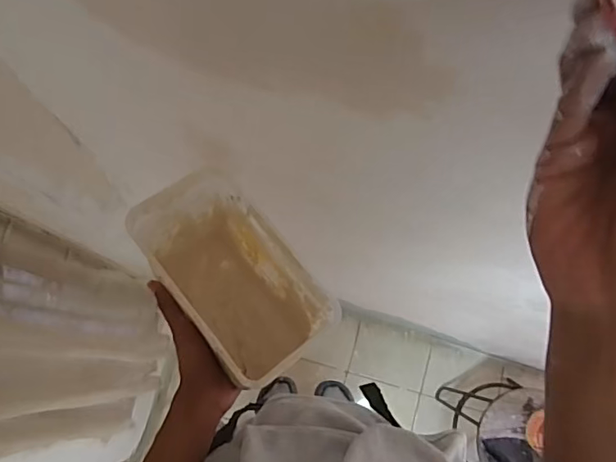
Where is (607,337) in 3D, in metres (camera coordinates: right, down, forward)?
(0.149, 0.053, 0.256)

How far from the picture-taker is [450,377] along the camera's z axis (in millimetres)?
2002

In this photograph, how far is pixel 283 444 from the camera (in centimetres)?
47.8

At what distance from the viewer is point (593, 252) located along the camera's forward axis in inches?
9.42

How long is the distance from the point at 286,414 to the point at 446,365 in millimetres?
1571

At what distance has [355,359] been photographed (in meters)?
2.028

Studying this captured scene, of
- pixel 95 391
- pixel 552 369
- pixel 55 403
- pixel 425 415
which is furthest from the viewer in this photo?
pixel 425 415

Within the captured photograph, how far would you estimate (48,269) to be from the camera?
0.957 metres

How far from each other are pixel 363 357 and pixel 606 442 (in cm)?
177.0

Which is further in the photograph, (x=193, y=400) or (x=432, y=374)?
(x=432, y=374)

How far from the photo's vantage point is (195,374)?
0.527m

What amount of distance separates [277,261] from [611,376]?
0.998 feet

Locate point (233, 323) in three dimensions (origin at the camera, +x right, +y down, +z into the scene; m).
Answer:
(-0.082, 0.101, 0.564)

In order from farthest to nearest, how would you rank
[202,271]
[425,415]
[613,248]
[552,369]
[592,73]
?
[425,415]
[202,271]
[552,369]
[613,248]
[592,73]

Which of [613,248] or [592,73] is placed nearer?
[592,73]

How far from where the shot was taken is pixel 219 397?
1.725 feet

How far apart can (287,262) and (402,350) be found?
1.667 m

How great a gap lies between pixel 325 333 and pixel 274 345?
1476 millimetres

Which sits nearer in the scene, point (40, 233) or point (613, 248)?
point (613, 248)

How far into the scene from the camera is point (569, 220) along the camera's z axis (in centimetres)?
24.7

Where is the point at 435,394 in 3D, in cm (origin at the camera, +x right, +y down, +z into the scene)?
(49.5, 63.5, 199.7)

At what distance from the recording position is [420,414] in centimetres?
197.9

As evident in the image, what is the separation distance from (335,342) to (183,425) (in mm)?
1552
